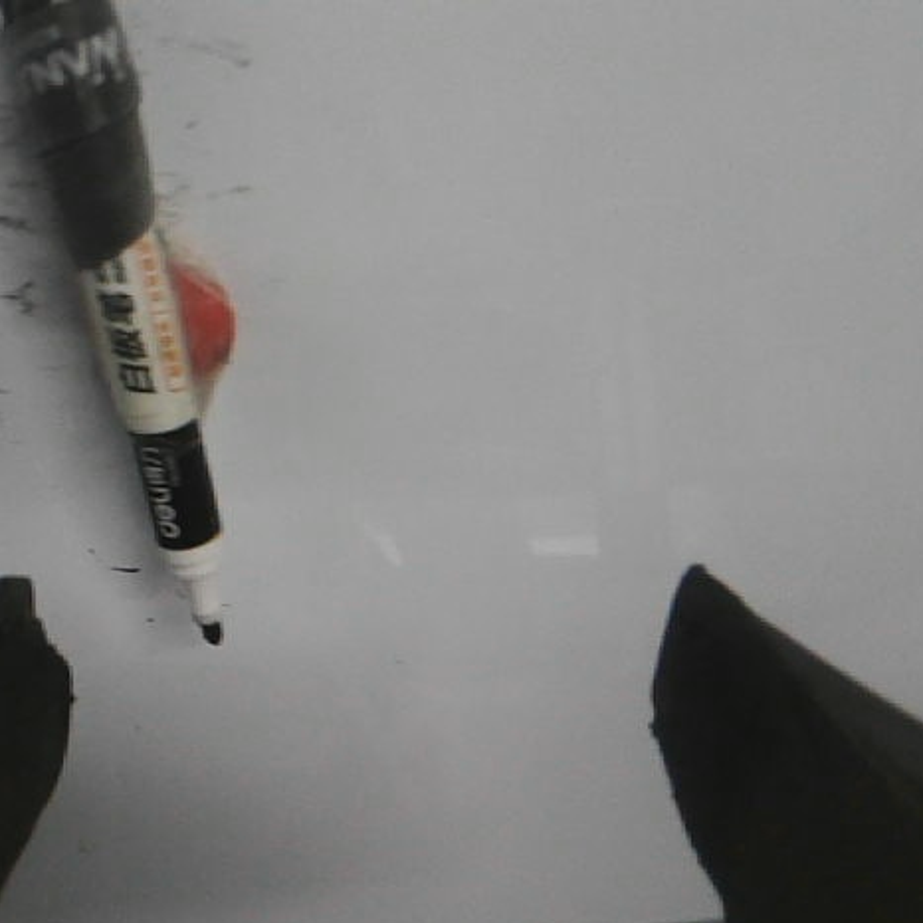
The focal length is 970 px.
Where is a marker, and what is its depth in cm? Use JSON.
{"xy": [72, 60], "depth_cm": 16.4}
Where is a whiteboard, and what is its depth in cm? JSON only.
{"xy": [613, 288], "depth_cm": 22.9}
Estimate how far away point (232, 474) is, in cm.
24.3
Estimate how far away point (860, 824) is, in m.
0.083
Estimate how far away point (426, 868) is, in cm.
31.6
